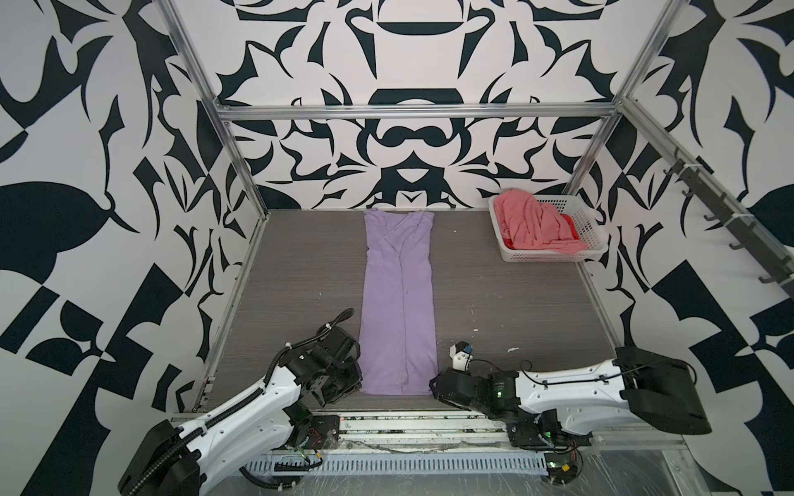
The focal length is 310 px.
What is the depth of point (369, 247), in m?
1.098
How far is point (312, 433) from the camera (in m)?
0.742
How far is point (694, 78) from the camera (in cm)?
72.6
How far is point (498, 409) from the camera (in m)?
0.587
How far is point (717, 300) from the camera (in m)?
0.664
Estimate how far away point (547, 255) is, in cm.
102.8
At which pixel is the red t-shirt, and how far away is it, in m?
(574, 232), 1.091 m
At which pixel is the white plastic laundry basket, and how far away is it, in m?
(588, 230), 1.077 m
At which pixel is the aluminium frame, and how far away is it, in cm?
(632, 111), 86.7 cm
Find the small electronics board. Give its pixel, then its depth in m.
(559, 466), 0.717 m
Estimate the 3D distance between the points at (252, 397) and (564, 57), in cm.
107.3
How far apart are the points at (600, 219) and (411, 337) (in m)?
0.738
